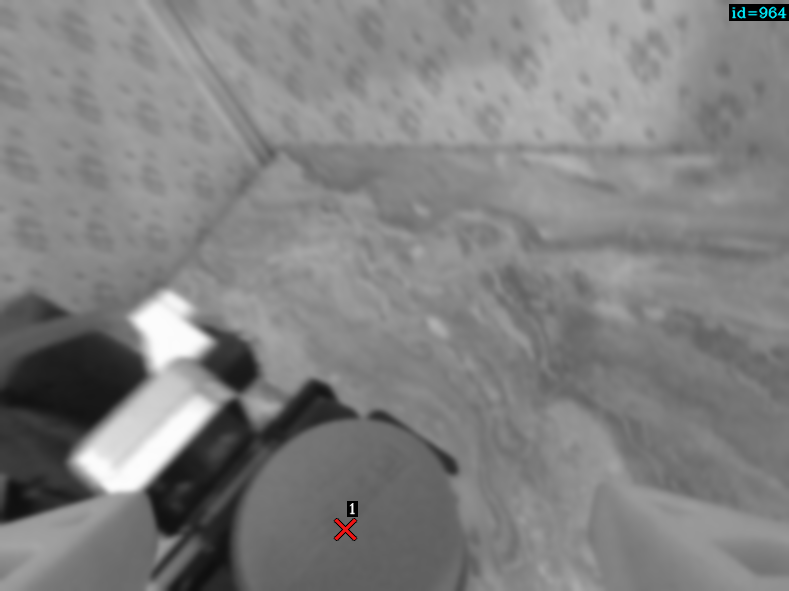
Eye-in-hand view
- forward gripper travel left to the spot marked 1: 0.8 centimeters
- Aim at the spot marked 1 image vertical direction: down
